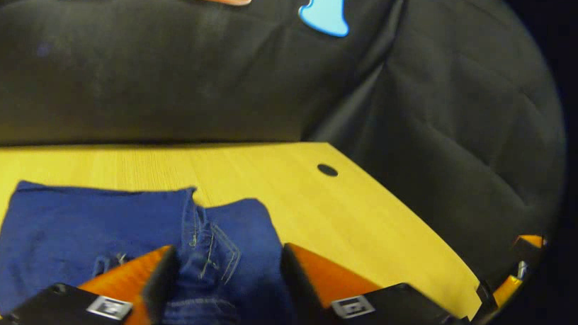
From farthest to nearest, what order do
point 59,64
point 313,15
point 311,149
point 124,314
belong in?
point 311,149
point 313,15
point 59,64
point 124,314

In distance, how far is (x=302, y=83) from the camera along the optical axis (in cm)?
47.7

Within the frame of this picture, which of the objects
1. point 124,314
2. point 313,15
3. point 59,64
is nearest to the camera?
point 124,314

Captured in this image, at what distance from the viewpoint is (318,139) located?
644 mm

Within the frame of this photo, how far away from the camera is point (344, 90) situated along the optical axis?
57.9 centimetres

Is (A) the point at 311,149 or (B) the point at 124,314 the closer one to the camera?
(B) the point at 124,314

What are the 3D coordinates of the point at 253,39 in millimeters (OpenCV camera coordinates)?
(-50, -250, 347)

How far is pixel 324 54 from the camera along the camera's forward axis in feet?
1.501

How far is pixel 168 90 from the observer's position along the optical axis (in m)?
0.318

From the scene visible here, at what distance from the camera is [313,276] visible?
0.107 metres

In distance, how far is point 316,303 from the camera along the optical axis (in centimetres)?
8.1

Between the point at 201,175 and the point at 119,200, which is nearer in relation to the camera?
the point at 119,200

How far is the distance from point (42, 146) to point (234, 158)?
0.394 metres

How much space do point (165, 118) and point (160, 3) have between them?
0.762ft

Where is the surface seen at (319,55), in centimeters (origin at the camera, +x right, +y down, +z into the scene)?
(8.3, -26.5, 45.4)

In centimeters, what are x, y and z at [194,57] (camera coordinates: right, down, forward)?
(-14.4, -19.7, 31.0)

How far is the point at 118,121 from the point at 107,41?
162 millimetres

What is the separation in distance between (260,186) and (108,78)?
12.83 inches

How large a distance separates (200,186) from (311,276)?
274 millimetres

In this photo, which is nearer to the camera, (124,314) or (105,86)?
(124,314)

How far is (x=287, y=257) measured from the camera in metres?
0.136

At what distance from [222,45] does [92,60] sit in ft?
0.712

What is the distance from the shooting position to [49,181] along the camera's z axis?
19.3cm
